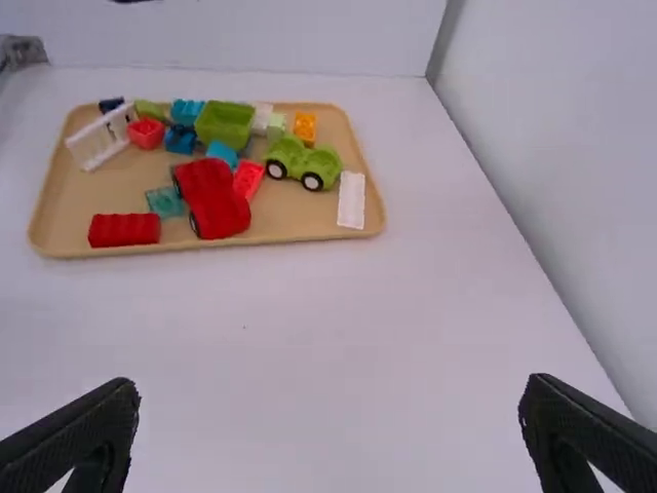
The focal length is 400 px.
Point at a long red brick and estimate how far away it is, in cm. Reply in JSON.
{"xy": [124, 230], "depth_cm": 40.0}
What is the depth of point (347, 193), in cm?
49.5
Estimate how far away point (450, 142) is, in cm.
62.2
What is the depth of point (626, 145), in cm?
39.6
